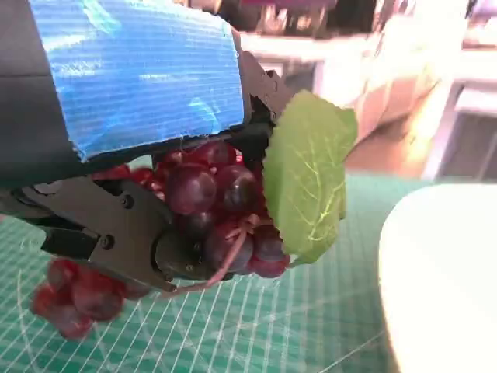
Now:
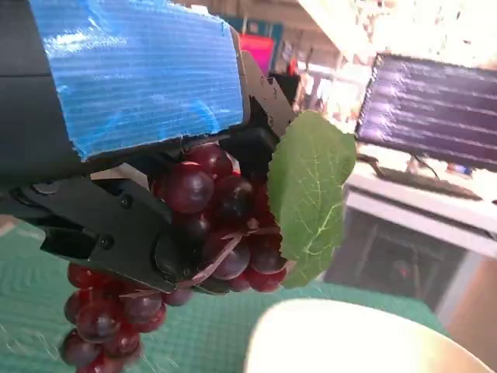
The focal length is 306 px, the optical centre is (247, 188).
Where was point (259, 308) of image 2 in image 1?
[376, 213]
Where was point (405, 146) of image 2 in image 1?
out of view
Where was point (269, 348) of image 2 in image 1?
[407, 251]
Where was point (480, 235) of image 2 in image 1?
out of view
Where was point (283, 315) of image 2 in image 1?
[421, 209]
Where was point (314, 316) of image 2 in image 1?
[468, 210]
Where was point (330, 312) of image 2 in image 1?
[493, 203]
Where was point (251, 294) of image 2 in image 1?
[363, 200]
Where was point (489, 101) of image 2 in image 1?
out of view
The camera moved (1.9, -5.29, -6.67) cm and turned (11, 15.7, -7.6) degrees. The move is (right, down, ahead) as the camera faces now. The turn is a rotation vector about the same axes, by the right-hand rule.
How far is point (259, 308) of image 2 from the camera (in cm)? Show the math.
Same point in image 1: (376, 213)
Lens distortion: small
Corrected for the turn = (376, 213) rotated by (-11, -15.7, 7.6) degrees = (280, 281)
Parallax in y = 281 − 308 = -27 px
Pixels from centre = 281 − 188 = 93 px
Depth = (focal length × move down − pixels from centre × move ahead) ÷ parallax = (306 × (-5.29) − 93 × (-6.67)) ÷ (-27) = (-1618.74 − (-620.31)) ÷ (-27) = -998.43 ÷ (-27) = 37.0 cm
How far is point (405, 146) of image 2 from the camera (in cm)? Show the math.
Same point in image 1: out of view, so can't triangulate
Estimated depth ≈ 132.7 cm
